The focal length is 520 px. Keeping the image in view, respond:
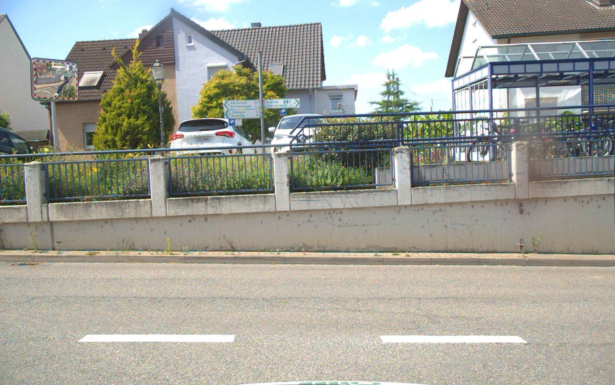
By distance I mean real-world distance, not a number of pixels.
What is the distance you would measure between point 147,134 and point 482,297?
856 inches

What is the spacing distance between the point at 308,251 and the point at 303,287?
119 inches

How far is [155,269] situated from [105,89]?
25.0 meters

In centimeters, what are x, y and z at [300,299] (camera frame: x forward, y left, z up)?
(716, 17, -145)

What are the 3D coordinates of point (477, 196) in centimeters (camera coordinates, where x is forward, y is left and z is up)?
(1098, -350, -14)

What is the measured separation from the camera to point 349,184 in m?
11.0

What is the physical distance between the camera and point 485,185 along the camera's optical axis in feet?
36.0

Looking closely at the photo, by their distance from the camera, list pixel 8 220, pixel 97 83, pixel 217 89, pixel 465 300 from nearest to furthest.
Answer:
pixel 465 300
pixel 8 220
pixel 217 89
pixel 97 83

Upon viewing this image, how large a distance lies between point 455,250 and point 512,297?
12.0 ft

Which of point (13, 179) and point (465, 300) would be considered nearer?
point (465, 300)

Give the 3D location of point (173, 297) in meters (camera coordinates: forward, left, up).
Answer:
(7.16, 1.92, -1.42)

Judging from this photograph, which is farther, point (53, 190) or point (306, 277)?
point (53, 190)

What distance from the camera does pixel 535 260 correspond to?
35.2ft

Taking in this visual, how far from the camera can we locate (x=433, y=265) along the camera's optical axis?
10.5m

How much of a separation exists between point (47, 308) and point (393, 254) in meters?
6.58

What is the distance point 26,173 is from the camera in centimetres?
1058

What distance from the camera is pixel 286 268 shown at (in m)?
9.69

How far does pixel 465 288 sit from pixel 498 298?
2.40 feet

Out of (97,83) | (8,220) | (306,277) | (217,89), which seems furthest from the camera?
(97,83)

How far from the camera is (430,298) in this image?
24.0 ft

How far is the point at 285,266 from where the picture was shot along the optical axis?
10015mm

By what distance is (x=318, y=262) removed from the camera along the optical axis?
10435mm

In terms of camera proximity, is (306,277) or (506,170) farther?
(506,170)
